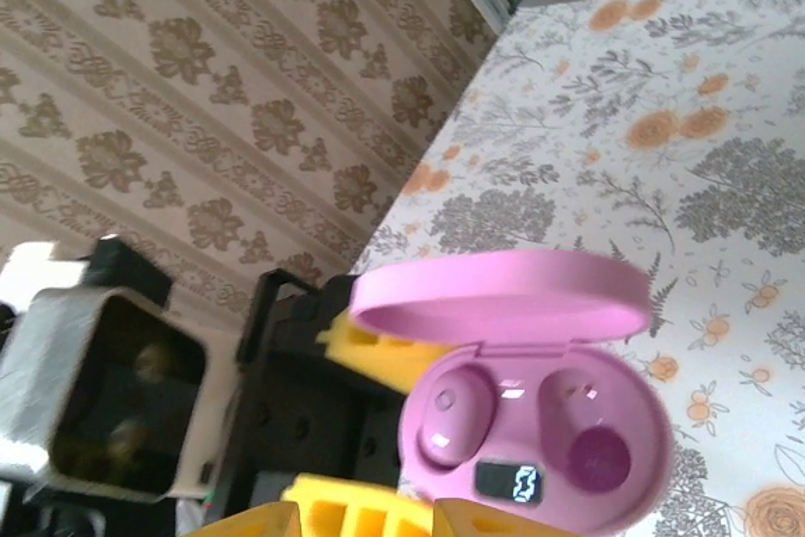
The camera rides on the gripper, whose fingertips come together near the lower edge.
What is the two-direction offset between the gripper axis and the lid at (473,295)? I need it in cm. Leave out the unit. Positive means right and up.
1.8, 3.6
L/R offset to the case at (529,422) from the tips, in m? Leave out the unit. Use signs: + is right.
0.034
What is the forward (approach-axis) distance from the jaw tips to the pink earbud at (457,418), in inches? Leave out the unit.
1.1
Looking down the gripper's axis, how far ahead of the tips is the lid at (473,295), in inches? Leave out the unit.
0.6
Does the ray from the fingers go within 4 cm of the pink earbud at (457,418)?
yes
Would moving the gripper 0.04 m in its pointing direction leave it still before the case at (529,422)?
no
